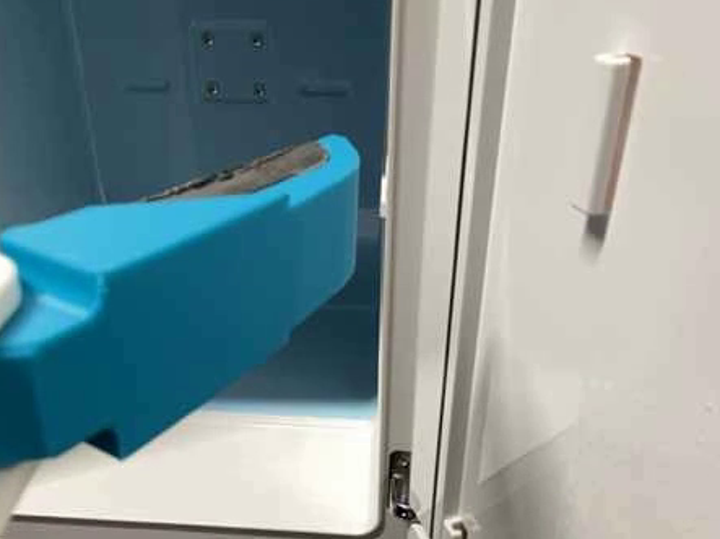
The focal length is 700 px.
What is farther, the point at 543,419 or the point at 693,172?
the point at 543,419

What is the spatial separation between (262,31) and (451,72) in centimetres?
24.3

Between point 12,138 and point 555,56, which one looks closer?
point 555,56

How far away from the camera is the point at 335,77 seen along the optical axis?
0.442 metres

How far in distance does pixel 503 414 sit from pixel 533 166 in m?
0.081

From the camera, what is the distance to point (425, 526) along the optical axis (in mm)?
291

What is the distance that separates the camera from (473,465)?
0.251m

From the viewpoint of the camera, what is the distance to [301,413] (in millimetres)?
407

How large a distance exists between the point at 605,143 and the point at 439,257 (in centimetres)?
9.4

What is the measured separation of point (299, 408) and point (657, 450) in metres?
0.276

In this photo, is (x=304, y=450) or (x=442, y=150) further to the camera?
(x=304, y=450)

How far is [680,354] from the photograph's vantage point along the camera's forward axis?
5.81 inches

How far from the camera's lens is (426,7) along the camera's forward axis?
0.228 metres

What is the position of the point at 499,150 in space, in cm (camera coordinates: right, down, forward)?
(4.0, -3.4, 20.7)

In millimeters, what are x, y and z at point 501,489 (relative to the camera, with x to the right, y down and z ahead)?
(46, 72, 233)

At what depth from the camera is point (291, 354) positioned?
0.460 metres

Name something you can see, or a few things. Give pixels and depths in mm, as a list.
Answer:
- open door (670,304): 149 mm

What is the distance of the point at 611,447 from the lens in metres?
0.173
